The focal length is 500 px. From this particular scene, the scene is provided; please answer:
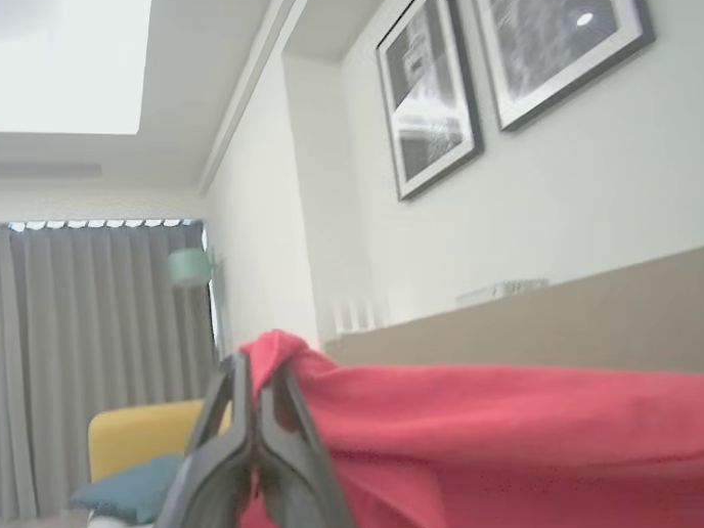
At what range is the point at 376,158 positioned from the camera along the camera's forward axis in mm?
2150

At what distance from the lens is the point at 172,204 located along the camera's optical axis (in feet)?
12.49

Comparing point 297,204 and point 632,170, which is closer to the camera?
point 632,170

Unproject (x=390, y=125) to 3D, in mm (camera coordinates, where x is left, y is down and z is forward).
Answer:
(-131, -511, 1996)

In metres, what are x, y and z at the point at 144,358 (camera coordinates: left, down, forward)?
(1.516, 0.687, 3.442)

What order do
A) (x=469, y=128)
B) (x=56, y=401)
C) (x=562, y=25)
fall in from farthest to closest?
(x=56, y=401), (x=469, y=128), (x=562, y=25)

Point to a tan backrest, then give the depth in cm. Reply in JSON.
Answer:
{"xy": [669, 305], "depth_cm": 87.1}

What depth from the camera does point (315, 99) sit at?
2.31 m

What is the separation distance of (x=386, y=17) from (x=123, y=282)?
2.55m

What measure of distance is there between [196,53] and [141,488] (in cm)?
207.2

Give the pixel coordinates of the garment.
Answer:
(566, 510)

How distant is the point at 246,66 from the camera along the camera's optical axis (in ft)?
8.72

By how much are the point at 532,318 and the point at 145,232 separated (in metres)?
3.27

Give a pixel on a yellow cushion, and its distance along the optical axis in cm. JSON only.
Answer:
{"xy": [137, 437], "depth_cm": 249.4}

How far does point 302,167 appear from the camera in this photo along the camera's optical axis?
7.165ft

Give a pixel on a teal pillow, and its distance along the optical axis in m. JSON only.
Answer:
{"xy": [128, 492], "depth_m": 1.478}

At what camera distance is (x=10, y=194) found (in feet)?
10.76

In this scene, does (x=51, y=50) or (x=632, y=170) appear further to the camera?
(x=51, y=50)

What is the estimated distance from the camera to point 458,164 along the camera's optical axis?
1.69 metres

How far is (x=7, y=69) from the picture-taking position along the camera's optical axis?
232.2cm

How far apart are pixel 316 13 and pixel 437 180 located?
34.51 inches
